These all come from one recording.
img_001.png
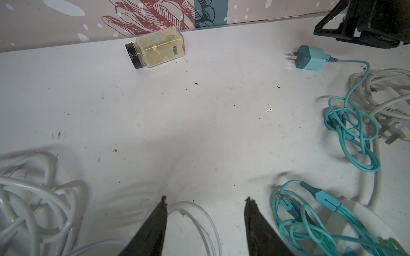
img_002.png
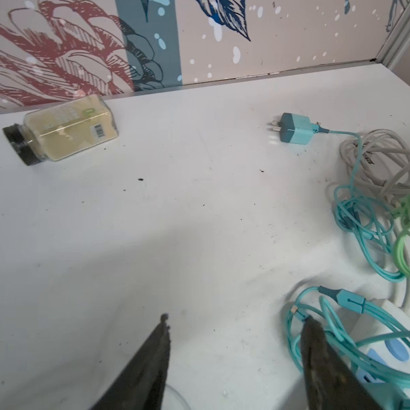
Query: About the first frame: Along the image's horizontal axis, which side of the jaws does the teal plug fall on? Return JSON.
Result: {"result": "right"}
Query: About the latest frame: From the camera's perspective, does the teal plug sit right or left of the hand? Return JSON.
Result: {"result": "right"}
